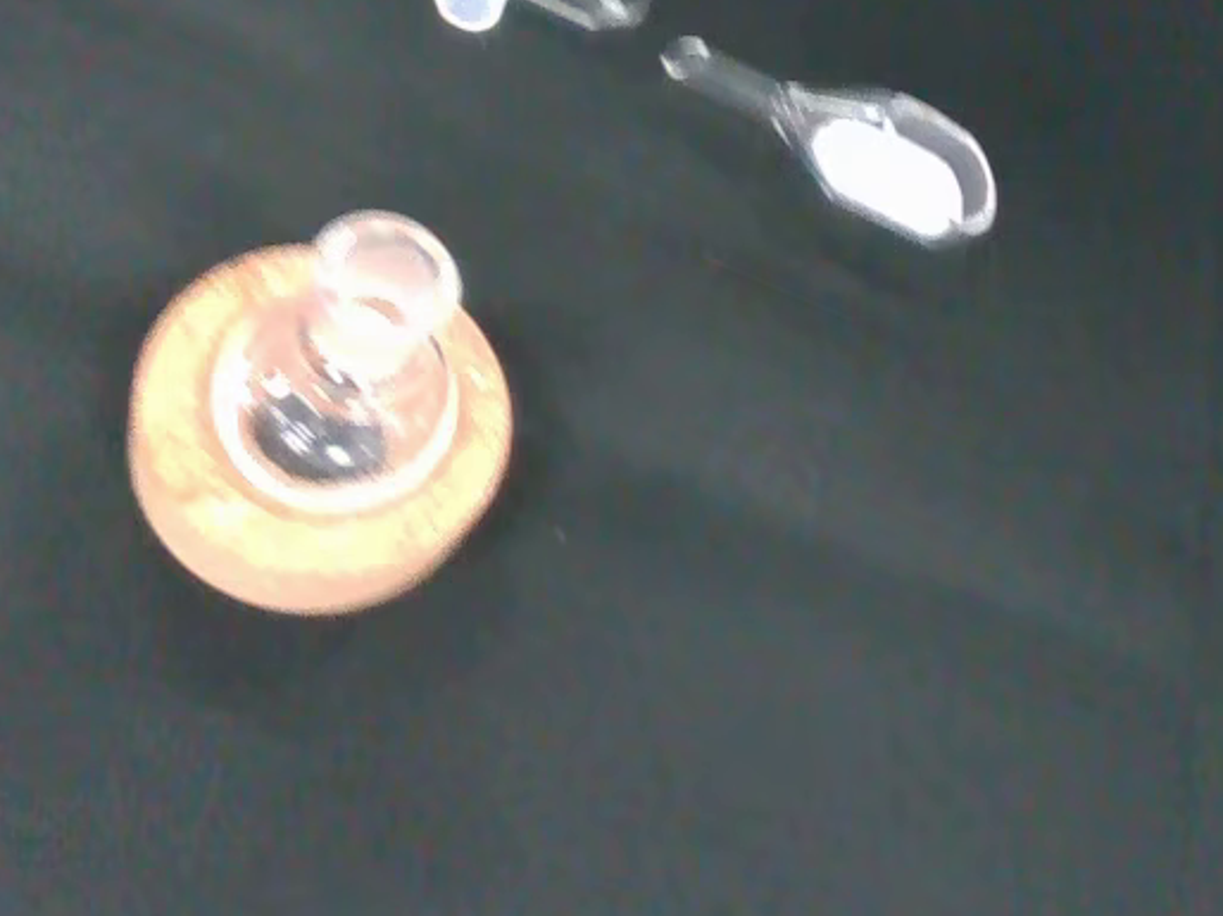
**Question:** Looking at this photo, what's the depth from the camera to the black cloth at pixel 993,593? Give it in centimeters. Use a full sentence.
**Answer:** Looking through the camera, the black cloth at pixel 993,593 is about 39.9 cm away.

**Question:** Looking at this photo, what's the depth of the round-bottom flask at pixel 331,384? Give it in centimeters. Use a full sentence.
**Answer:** Looking through the camera, the round-bottom flask at pixel 331,384 is about 29.1 cm away.

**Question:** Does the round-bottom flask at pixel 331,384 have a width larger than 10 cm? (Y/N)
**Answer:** N

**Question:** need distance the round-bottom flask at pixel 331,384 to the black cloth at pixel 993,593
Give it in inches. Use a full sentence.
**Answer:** Measured in 3D, the distance from the round-bottom flask at pixel 331,384 to the black cloth at pixel 993,593 is 7.7 in.

